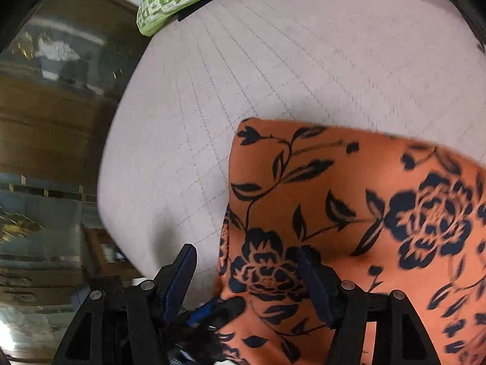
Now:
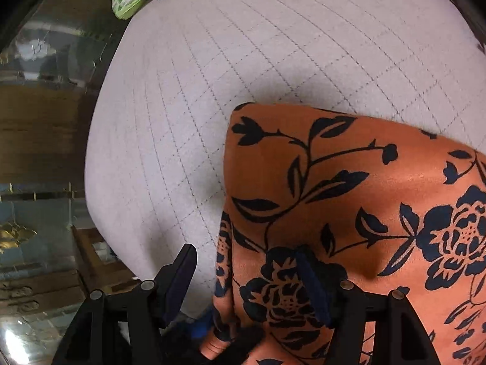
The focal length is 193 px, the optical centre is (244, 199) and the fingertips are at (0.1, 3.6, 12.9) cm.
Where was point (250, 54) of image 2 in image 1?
[257, 80]
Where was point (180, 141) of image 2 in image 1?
[195, 149]
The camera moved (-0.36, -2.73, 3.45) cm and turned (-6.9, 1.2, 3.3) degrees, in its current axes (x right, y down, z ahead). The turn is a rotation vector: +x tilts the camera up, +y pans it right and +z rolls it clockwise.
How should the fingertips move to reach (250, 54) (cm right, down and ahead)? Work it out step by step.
Match in image 1: (257, 80)
Lens distortion: too large to triangulate
Depth ≈ 15.3 cm
Right of the camera ≈ 0.6 cm
Down from the camera ≈ -14.5 cm
Offset = (right, down, depth) − fingertips = (0.6, -14.5, 15.3) − (0.1, 3.6, 12.9) = (0.5, -18.1, 2.4) cm
Between the fingers? no
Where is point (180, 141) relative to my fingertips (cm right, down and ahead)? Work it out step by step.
Match in image 1: (195, 149)
Lens distortion: too large to triangulate
Depth ≈ 20.1 cm
Right of the camera ≈ -7.2 cm
Down from the camera ≈ -6.4 cm
Offset = (right, down, depth) − fingertips = (-7.2, -6.4, 20.1) − (0.1, 3.6, 12.9) = (-7.3, -10.0, 7.2) cm
Between the fingers? no
